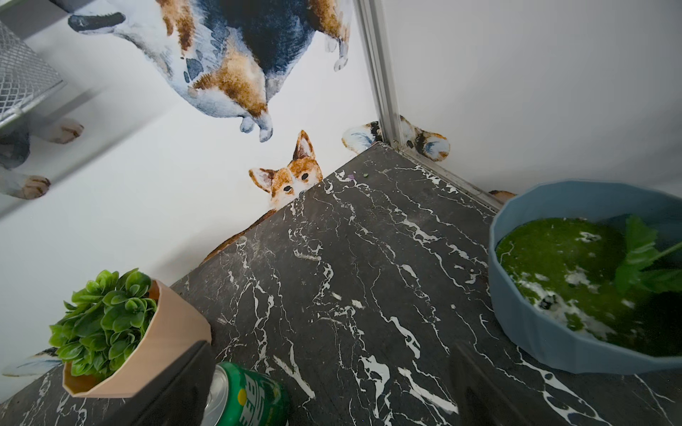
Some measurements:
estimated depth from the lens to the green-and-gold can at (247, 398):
23 cm
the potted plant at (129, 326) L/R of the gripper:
left
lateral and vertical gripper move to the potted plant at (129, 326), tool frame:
left 24 cm and down 15 cm
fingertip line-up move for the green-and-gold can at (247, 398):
left 8 cm and down 16 cm
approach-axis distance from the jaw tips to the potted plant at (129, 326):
14 cm
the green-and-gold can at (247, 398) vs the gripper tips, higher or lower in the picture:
lower
